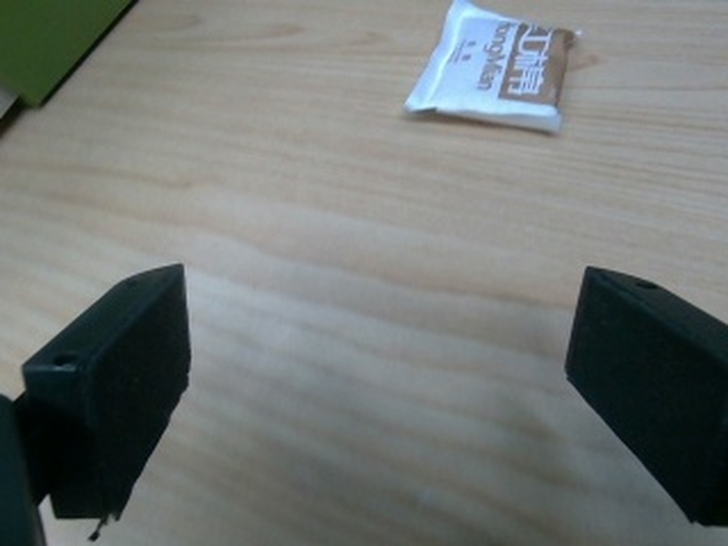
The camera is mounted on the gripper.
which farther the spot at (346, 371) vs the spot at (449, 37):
The spot at (449, 37)
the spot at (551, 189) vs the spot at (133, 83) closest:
The spot at (551, 189)
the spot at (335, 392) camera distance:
12 cm
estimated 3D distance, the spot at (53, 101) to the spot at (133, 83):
3 cm
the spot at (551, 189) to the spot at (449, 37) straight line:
7 cm
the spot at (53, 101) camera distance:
19 cm
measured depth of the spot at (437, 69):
18 cm
